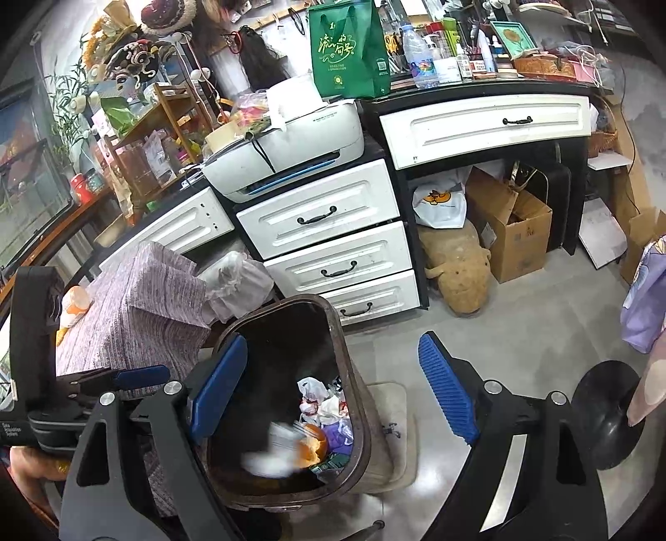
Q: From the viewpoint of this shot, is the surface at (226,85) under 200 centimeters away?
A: yep
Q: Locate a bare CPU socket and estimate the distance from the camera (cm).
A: no bare CPU socket in this image
